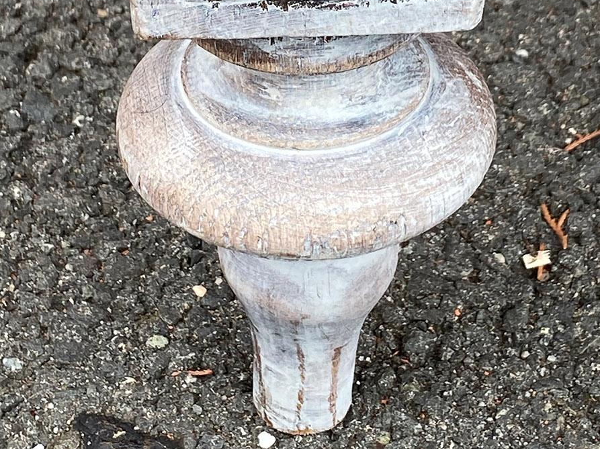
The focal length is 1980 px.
- real distance the small twig on ground at <591, 137> to the tapered leg foot at <306, 330>: 14.7 cm
- farthest of the small twig on ground at <591, 137> and the tapered leg foot: the small twig on ground
